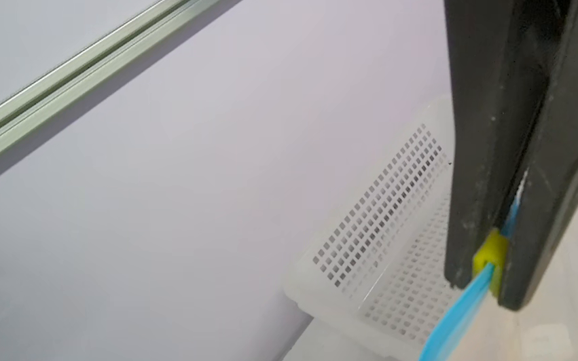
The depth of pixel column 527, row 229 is 9.0 cm.
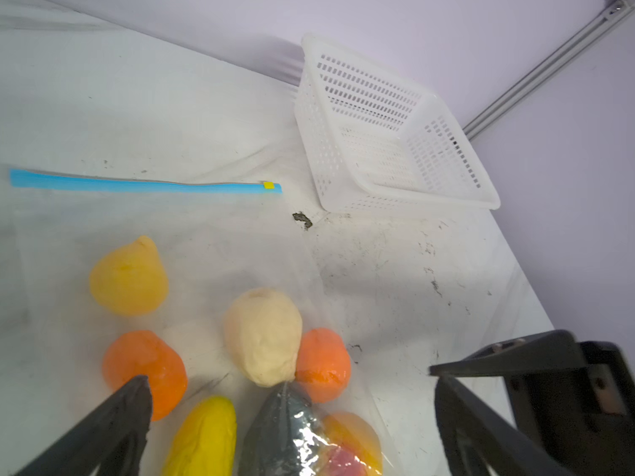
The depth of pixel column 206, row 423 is 20.0 cm.
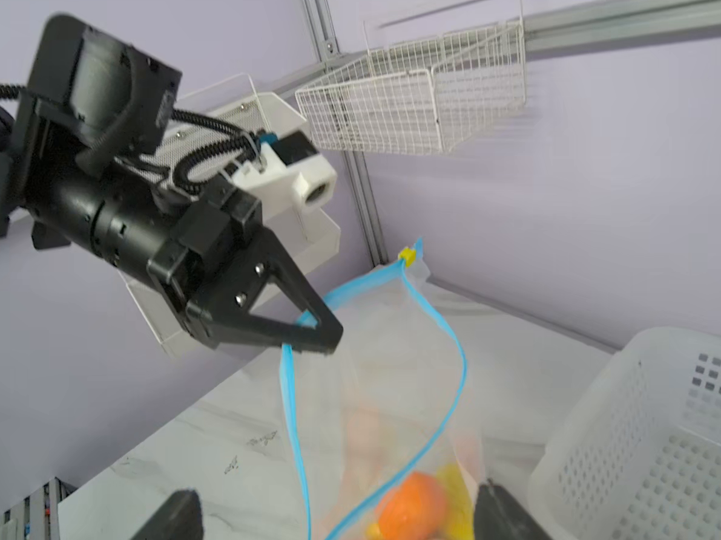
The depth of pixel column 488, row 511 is 8.9 cm.
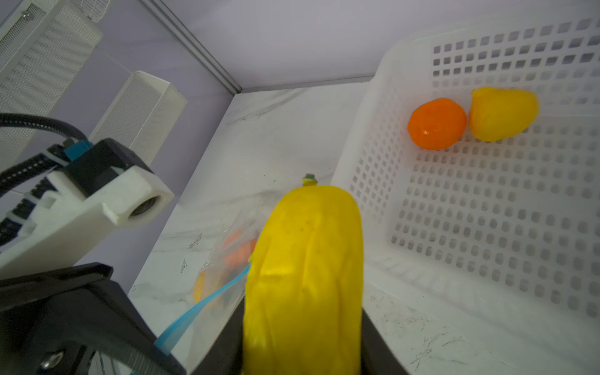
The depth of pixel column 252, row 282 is 6.9 cm.
